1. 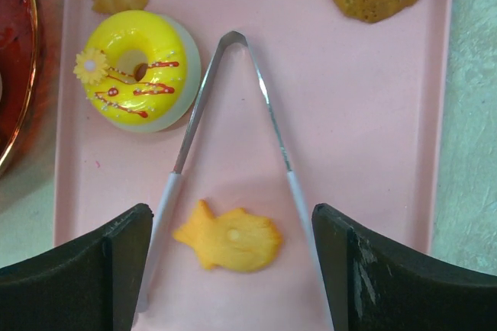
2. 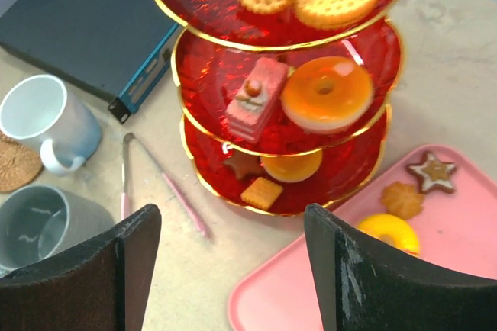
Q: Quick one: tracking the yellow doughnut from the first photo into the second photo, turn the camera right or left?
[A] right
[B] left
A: [A]
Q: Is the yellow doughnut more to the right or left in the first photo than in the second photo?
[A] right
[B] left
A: [B]
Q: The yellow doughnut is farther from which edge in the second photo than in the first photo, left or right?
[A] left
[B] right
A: [A]
